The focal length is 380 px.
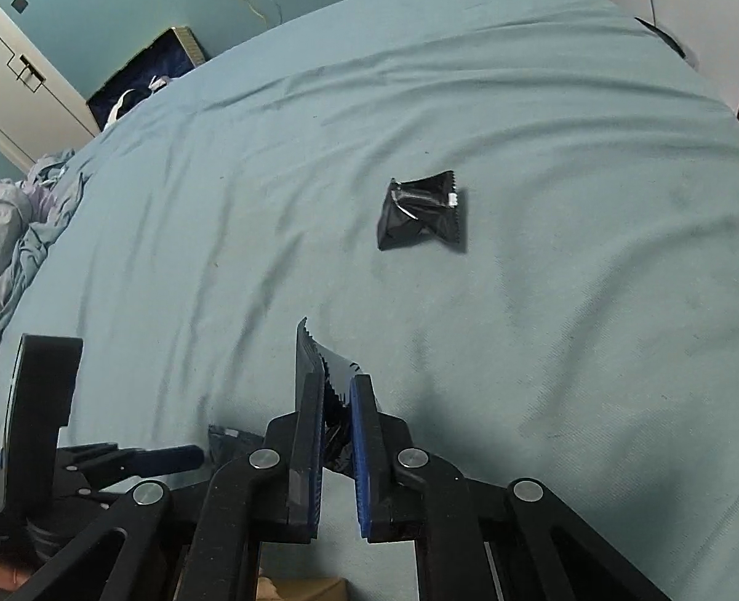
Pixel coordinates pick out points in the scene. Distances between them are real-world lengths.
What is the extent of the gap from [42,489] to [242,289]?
22.4 centimetres

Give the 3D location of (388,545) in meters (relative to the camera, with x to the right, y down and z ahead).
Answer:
(0.014, 0.136, 0.181)

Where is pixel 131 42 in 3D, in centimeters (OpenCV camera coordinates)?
(-109.1, -122.0, 122.0)

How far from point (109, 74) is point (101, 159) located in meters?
1.281

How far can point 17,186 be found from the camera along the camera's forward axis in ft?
1.857

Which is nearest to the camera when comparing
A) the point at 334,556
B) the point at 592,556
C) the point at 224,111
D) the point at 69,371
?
the point at 592,556

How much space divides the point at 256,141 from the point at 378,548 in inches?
16.61

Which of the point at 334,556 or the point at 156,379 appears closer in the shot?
the point at 334,556

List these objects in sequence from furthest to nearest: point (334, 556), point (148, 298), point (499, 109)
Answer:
point (148, 298)
point (499, 109)
point (334, 556)

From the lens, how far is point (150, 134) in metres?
0.574

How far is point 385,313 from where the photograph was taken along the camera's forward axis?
0.251m

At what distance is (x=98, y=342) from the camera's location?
0.343 metres

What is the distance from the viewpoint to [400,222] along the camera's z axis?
0.872ft

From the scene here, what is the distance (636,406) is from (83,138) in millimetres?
2552

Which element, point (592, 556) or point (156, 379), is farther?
point (156, 379)

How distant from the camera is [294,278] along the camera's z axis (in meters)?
0.289

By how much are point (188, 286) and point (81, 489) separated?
23.4 centimetres

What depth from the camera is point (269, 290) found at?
291 millimetres

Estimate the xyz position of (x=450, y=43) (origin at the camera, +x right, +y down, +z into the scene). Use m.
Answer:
(0.106, -0.309, 0.379)

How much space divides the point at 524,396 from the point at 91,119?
2.372 meters

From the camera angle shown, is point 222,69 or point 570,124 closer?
point 570,124

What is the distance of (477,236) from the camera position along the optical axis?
9.99 inches

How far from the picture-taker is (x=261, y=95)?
18.35 inches
